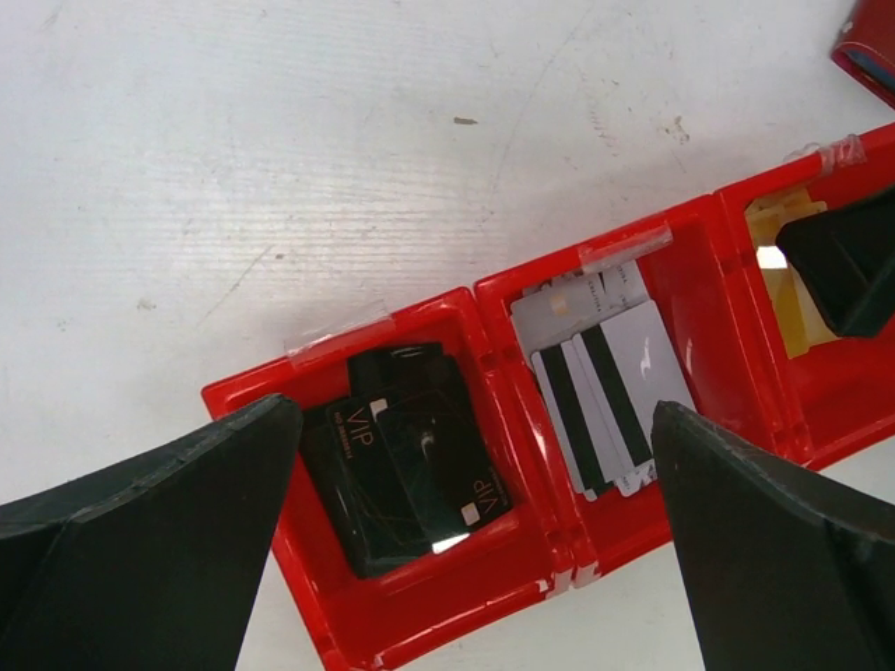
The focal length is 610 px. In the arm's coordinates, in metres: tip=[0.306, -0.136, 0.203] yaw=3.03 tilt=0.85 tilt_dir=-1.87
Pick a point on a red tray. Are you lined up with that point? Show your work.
Red tray: pixel (820, 404)
Spot straight below the gripper: (426, 361)
Gap right in the image ~ 0.215 m
Gap up in the image ~ -0.026 m
Image right, in the arm's axes = (cos(yaw), sin(yaw)) = (cos(3.03), sin(3.03)) = (-0.994, 0.111)
Image up, in the arm's axes = (-sin(yaw), cos(yaw)) = (-0.111, -0.994)
Move = gap right * image right + gap up * image up = 0.215 * (-0.994, 0.111) + (-0.026) * (-0.111, -0.994) = (-0.211, 0.050) m
Target = tip + move = (0.306, -0.136) + (-0.211, 0.050) = (0.095, -0.086) m
Distance to move = sqrt((-0.211)**2 + 0.050**2) = 0.217 m
Lined up (within 0.02 m)? 0.217 >= 0.02, so no
